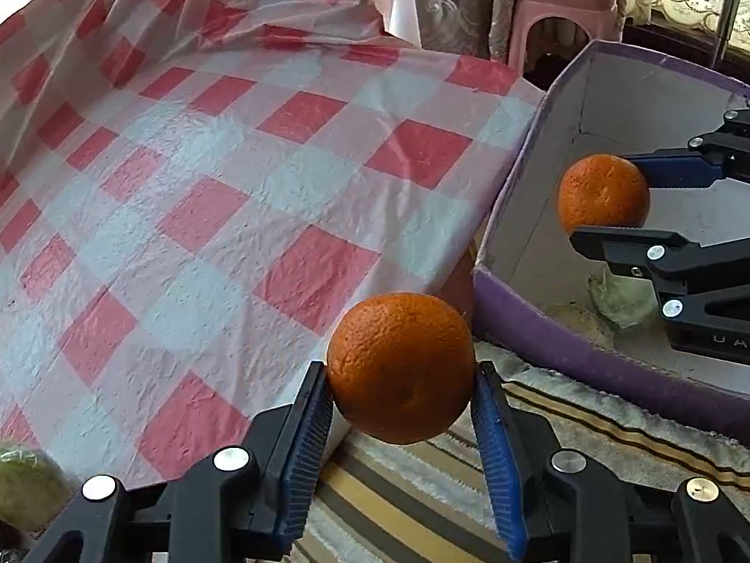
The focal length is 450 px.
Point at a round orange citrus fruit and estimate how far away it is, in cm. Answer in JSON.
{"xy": [399, 352], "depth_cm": 10.8}
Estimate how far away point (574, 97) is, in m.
0.380
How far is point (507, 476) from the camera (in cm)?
7.7
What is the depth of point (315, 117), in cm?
33.8
